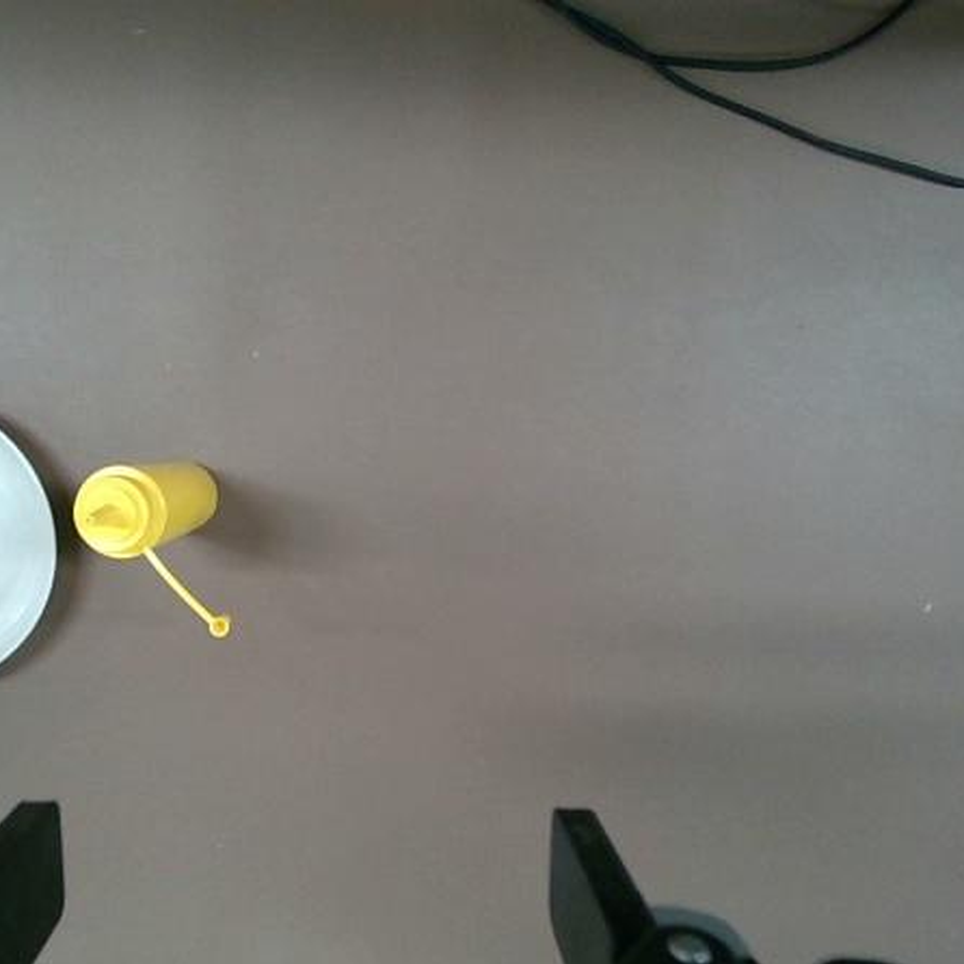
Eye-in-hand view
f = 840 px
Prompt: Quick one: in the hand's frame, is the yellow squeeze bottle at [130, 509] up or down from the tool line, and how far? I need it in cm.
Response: Up by 3.7 centimeters

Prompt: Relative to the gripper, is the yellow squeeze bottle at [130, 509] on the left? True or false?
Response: True

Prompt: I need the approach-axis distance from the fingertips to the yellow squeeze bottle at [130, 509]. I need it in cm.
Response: 26.0 centimeters

